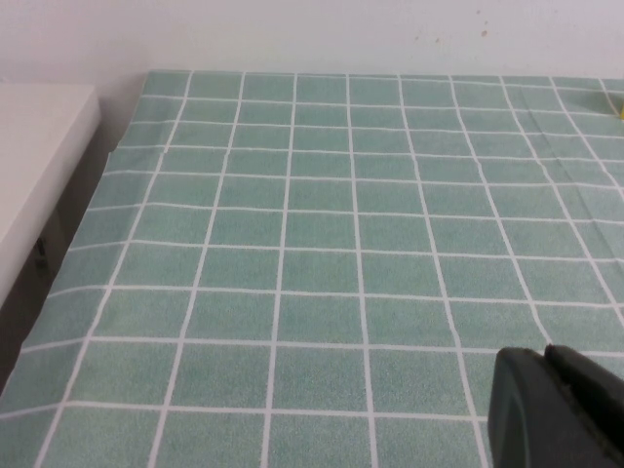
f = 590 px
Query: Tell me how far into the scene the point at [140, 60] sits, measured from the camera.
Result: 58.0 cm.
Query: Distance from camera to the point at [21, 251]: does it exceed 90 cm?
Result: No.
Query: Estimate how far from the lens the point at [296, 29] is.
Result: 57.0 cm.
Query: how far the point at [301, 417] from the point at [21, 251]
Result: 23.3 cm.
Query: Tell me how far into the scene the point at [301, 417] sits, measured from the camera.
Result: 31.6 cm.
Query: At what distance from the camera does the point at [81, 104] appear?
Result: 53.9 cm.
